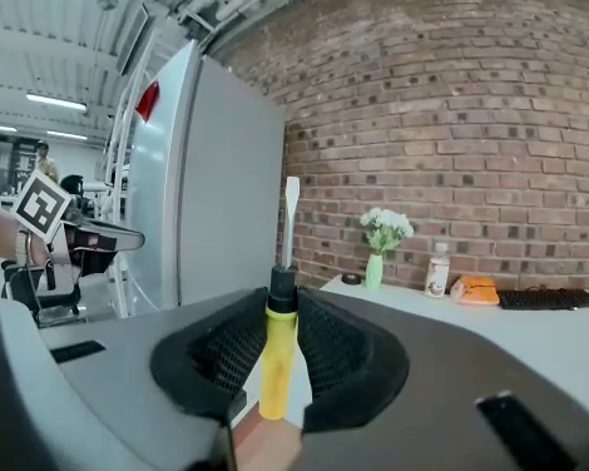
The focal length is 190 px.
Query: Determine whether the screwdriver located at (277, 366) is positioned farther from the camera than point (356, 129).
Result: No.
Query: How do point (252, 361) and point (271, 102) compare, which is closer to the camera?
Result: Point (252, 361).
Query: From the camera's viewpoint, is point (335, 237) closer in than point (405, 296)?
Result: No.
